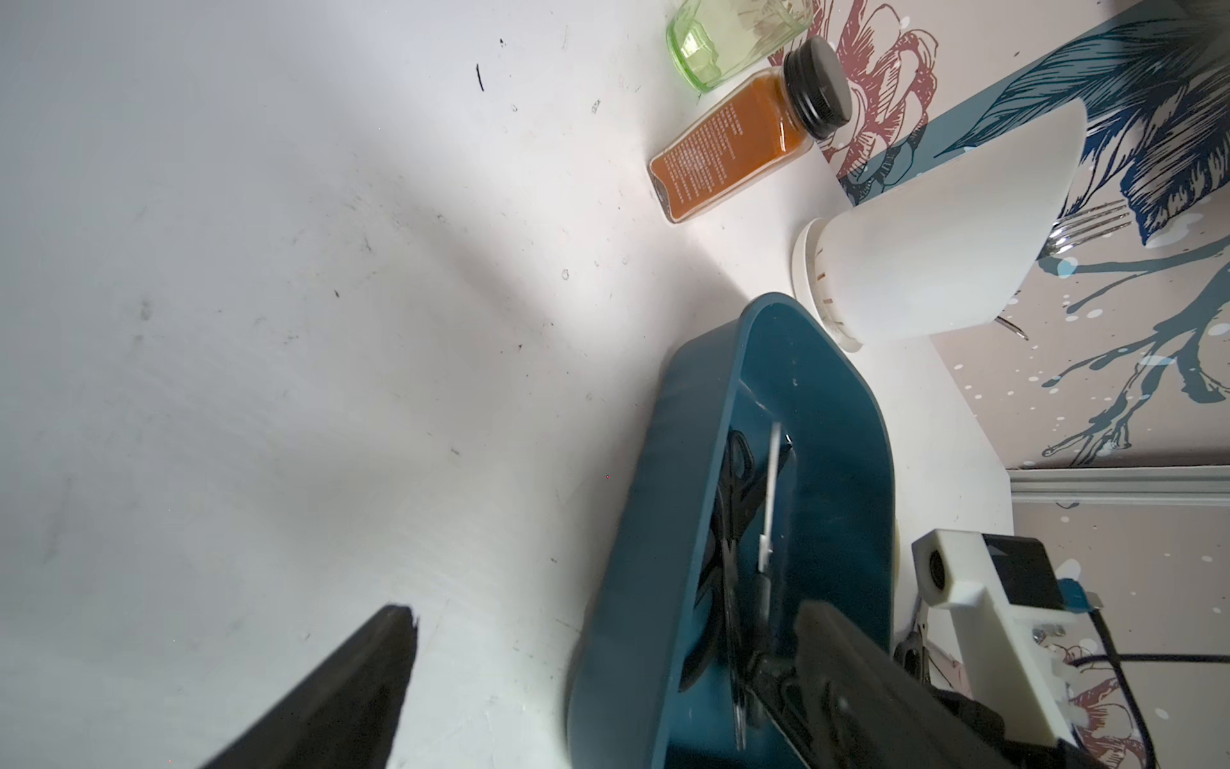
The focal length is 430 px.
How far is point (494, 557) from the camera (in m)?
0.176
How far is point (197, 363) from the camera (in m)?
0.131
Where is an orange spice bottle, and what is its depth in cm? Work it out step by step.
Pixel: (788, 107)
Edges: (726, 97), (773, 169)
Apparent size = √((773 − 726)² + (169 − 97)²) = 86 px
True size ≈ 4.4 cm
Depth = focal length × true size / apparent size = 430 × 4.4 / 86 = 22.0 cm
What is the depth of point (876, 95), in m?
0.466
